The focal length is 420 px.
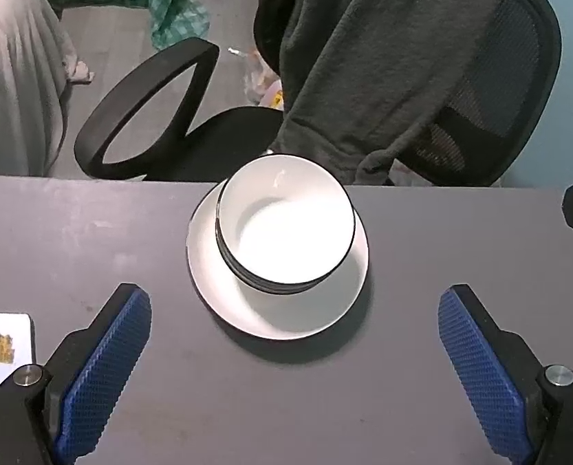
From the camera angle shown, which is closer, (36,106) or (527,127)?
(527,127)

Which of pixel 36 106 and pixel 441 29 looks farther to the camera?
pixel 36 106

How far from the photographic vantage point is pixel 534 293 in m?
0.462

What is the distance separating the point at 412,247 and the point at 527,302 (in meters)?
0.174

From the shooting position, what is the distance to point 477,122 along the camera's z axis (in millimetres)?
537

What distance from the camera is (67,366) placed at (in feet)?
0.275

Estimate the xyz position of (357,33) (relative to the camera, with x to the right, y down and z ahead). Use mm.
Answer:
(96, -265, 515)

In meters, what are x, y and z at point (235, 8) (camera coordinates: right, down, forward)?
(-0.191, -0.809, 1.376)

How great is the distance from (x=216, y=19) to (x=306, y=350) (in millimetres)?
1304

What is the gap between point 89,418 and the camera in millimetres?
81

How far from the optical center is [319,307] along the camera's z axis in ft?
1.211

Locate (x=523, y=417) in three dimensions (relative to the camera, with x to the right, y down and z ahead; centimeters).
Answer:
(4.8, 4.0, 7.2)

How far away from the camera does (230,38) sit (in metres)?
1.326

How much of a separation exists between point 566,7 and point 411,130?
42.7 centimetres

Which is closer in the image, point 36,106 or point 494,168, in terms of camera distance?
point 494,168

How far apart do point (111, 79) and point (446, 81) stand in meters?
1.069

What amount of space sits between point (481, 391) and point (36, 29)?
118.1 centimetres

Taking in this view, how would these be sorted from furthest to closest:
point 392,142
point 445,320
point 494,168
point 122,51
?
1. point 122,51
2. point 392,142
3. point 494,168
4. point 445,320

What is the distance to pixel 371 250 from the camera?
0.444 metres

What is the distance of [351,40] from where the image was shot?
0.526 m

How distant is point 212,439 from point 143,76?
0.462 meters

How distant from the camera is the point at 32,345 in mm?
348

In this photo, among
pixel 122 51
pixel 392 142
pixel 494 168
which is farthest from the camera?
pixel 122 51
